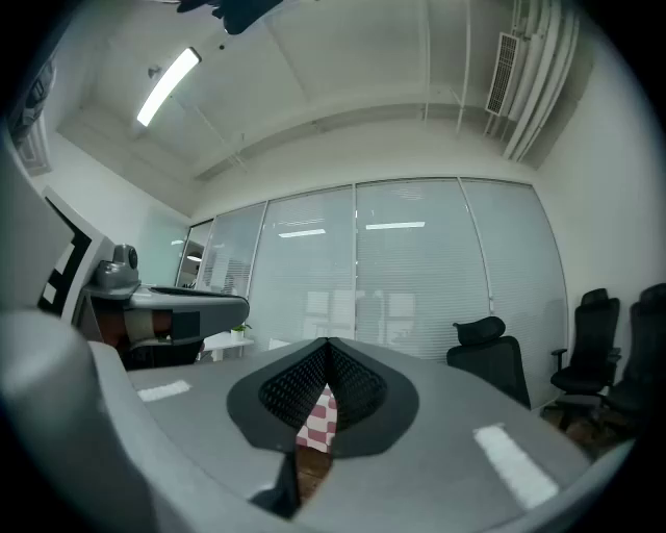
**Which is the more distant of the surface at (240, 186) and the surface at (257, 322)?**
surface at (240, 186)

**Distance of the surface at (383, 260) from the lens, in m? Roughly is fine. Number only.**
1.2

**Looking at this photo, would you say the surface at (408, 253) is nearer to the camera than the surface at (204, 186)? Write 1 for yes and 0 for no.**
1

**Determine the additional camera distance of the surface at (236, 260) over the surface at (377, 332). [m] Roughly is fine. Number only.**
0.6

